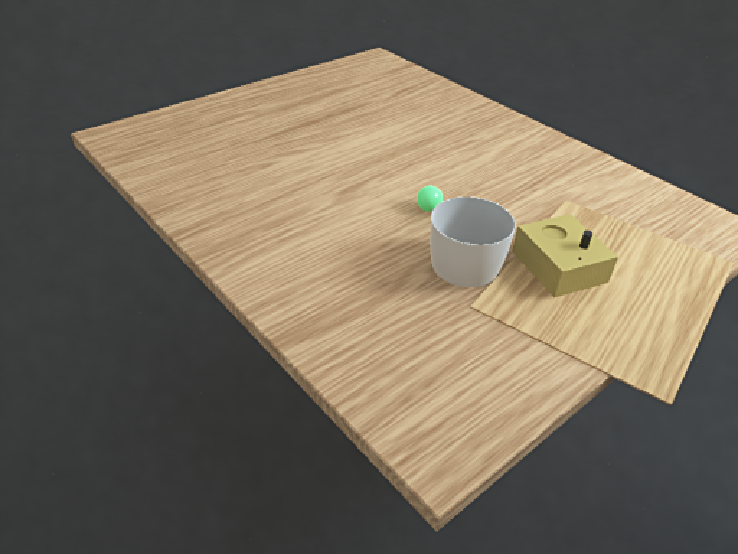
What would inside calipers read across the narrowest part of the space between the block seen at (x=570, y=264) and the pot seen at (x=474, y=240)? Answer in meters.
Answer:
0.028
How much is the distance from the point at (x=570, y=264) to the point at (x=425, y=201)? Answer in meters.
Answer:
0.260
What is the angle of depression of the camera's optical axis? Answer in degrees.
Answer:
41
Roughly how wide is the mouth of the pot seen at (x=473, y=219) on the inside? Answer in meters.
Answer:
0.115
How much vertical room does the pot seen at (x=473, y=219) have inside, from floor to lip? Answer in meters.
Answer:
0.078
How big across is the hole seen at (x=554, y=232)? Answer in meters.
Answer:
0.037
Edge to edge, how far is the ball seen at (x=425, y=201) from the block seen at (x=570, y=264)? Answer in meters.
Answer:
0.143
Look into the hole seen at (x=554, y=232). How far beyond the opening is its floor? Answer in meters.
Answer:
0.006
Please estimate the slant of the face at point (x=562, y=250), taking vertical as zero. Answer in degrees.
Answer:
90
